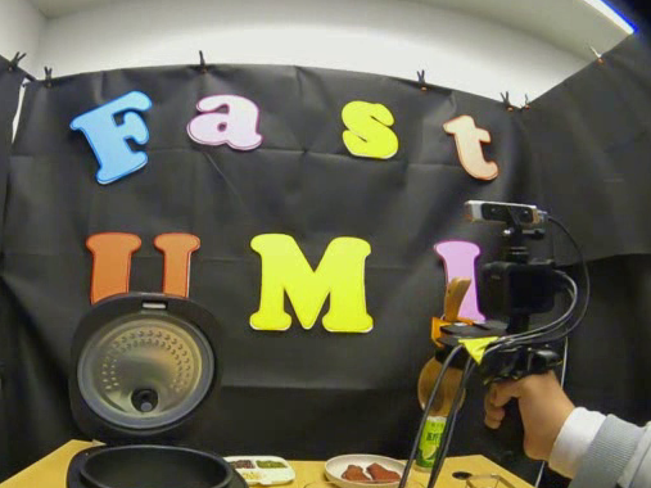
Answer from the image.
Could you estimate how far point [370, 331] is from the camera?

~45.1 inches

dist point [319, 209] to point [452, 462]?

~35.1 inches

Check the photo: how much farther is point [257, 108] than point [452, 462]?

~13.5 inches

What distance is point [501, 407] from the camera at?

~14.9 inches

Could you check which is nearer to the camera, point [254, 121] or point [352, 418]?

point [352, 418]

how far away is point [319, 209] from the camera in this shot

~48.5 inches

